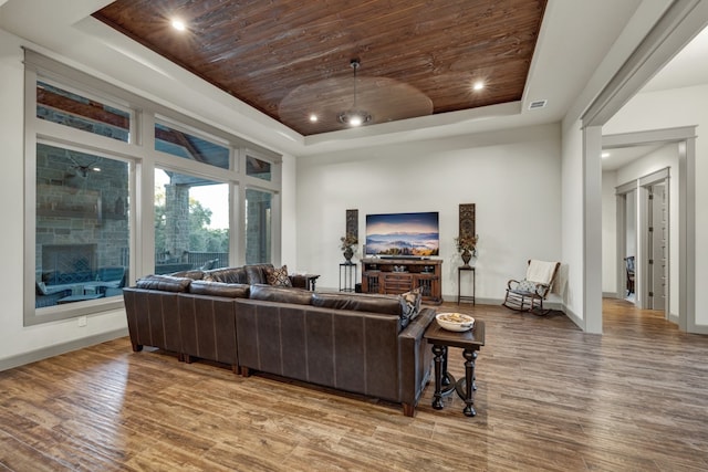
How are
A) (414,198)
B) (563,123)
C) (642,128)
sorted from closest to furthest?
(642,128)
(563,123)
(414,198)

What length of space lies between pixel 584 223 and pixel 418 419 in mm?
3682

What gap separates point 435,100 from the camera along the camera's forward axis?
5152mm

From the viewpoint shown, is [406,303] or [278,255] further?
[278,255]

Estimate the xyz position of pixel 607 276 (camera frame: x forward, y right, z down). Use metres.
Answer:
(6.71, 5.51, 0.89)

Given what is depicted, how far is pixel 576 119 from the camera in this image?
4516 millimetres

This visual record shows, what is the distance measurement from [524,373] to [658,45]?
3.06 meters

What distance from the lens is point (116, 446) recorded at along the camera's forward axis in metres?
1.94

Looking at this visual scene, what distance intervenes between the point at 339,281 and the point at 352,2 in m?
5.38

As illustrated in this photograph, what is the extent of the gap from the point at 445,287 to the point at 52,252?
6051 mm

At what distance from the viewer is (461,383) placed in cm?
258

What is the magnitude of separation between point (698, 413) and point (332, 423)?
2.69 metres

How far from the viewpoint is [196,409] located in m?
2.35

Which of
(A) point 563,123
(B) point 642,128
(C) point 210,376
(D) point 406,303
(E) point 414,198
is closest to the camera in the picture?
(D) point 406,303

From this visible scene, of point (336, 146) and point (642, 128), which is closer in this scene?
point (642, 128)

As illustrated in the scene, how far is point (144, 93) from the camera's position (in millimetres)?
4270

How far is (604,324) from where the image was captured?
4633mm

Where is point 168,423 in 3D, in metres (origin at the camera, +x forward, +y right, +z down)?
(2.16, -1.29, 1.31)

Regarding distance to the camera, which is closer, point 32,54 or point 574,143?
point 32,54

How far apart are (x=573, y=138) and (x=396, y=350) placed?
15.1ft

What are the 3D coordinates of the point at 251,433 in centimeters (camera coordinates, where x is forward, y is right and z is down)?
(206, -68, 132)

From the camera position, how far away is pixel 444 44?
3.62 metres

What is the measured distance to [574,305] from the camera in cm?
473
